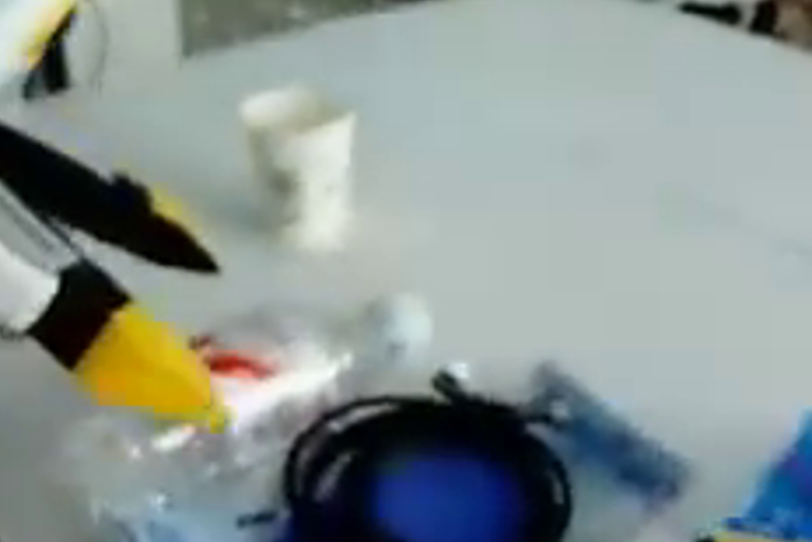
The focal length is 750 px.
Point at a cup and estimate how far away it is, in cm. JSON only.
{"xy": [302, 134], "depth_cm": 43.6}
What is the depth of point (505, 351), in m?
0.378
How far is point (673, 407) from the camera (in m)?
0.335
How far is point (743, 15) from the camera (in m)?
2.238
